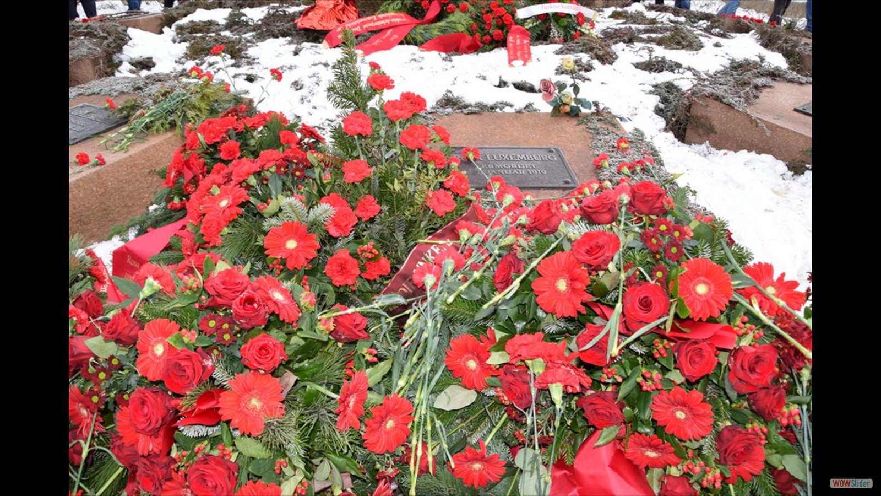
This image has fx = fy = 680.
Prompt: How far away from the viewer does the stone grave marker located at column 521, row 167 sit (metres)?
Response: Looks like 2.497 metres.

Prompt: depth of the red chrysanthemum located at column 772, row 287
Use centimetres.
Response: 122.2 centimetres, roughly.

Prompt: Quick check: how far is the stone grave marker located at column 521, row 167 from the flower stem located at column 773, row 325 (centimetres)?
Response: ~146.5 centimetres

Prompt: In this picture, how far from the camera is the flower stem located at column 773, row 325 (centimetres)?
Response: Close to 111.6 centimetres.

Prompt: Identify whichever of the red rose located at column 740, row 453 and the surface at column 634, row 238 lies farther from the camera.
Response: That's the surface at column 634, row 238.

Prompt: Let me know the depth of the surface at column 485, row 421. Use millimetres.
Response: The surface at column 485, row 421 sits about 1318 millimetres away.

